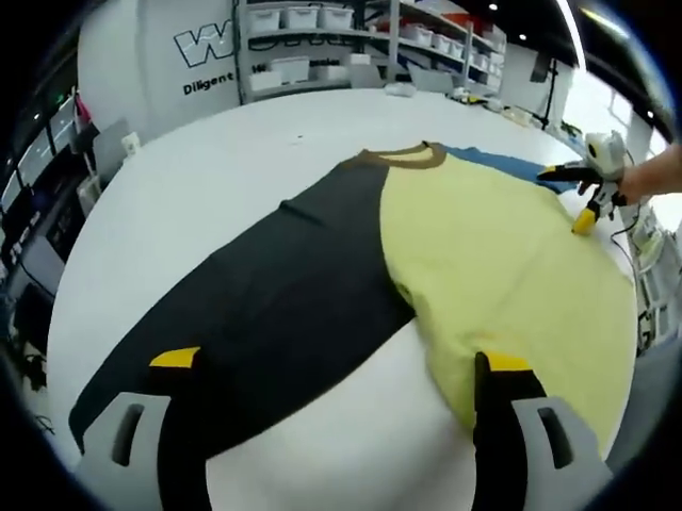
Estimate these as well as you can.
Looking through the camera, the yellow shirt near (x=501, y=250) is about 168 mm away.
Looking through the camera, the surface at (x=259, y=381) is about 101 mm away.
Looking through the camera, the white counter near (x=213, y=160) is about 295 mm away.
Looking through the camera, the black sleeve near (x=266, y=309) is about 132 mm away.
